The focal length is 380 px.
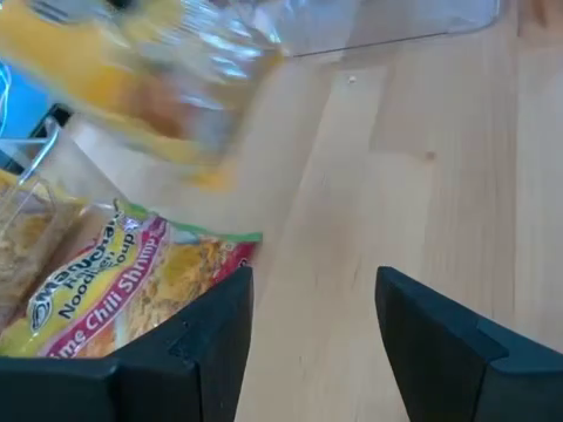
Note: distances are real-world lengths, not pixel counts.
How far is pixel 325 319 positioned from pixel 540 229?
129mm

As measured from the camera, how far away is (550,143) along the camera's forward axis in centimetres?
23.3

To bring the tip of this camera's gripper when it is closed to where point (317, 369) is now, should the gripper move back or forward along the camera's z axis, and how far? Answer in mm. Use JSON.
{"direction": "forward", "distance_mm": 100}

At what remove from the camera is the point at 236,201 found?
307 millimetres

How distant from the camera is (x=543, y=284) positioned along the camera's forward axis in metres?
0.192

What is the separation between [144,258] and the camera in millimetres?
245

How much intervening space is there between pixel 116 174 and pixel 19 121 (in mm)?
230

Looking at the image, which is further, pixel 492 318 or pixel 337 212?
pixel 337 212

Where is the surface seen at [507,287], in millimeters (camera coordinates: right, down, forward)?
(118, 40, 197)

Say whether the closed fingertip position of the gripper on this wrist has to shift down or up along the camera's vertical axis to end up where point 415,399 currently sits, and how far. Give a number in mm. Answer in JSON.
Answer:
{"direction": "down", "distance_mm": 20}

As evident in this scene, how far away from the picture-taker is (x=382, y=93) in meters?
0.314

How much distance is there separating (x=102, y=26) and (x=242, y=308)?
0.144 meters

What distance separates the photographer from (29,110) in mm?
517

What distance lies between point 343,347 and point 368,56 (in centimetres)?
26.0

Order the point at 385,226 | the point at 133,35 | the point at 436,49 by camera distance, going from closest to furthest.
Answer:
the point at 133,35, the point at 385,226, the point at 436,49

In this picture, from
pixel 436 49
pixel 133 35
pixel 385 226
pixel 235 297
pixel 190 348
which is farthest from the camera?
pixel 436 49

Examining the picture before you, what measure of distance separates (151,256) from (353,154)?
16.3cm

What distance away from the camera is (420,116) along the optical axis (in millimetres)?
285

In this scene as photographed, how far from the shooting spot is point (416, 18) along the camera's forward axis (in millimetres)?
348

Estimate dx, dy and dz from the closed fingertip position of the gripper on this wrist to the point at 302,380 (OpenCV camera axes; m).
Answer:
(0.002, 0.074, 0.100)

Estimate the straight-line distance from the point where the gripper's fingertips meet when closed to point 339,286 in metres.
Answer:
0.129

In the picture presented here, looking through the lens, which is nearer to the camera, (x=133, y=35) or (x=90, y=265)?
(x=133, y=35)

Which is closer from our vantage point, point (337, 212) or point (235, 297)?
point (235, 297)

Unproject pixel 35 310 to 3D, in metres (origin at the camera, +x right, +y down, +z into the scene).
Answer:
(-0.155, 0.063, 0.235)

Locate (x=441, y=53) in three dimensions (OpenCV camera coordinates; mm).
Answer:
(132, -130, 314)

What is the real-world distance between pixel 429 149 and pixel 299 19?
0.830ft

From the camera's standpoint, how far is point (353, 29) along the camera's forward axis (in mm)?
378
